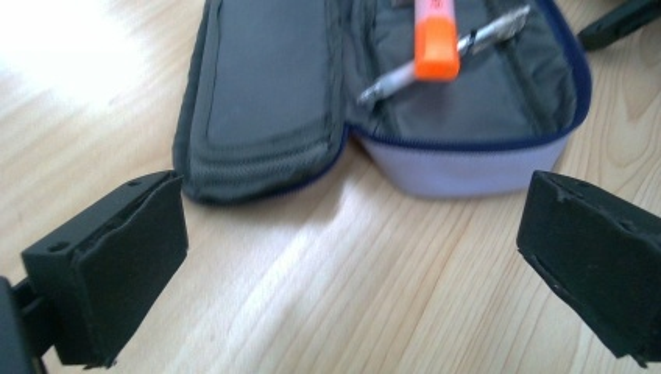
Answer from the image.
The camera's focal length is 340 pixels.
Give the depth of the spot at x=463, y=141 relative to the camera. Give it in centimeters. 19.9
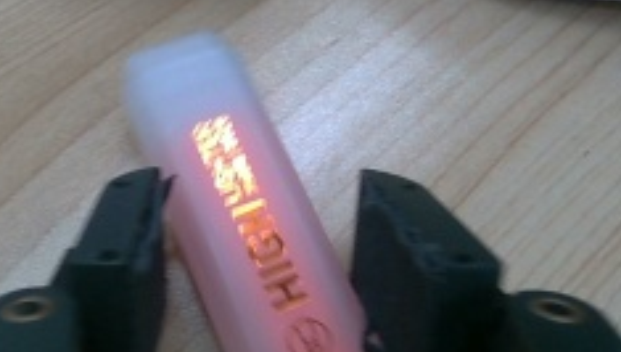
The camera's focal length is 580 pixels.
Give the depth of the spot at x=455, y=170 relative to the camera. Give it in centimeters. 12.6
